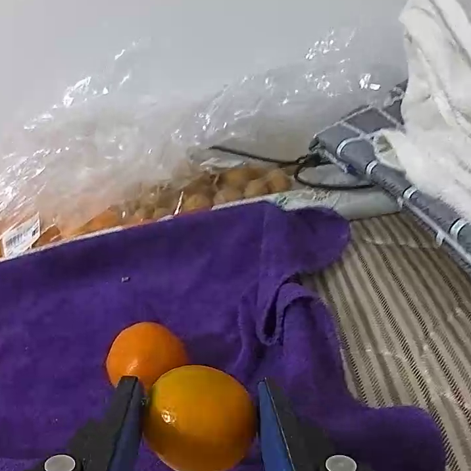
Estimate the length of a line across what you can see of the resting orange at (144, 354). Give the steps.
Physical span ~ 4.0 cm
Opposite edges: (110, 381), (172, 333)
Apparent span = sqrt((172 - 110)**2 + (381 - 333)**2) = 78 px
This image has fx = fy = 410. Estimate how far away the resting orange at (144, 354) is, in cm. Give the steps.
Distance from the camera = focal length * physical span / apparent span = 410 * 4.0 / 78 = 21.0 cm
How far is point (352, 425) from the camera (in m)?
0.134
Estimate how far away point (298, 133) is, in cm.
34.1
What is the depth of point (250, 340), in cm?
21.7
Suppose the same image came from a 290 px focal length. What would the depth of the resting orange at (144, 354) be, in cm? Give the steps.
Distance from the camera = focal length * physical span / apparent span = 290 * 4.0 / 78 = 14.9 cm
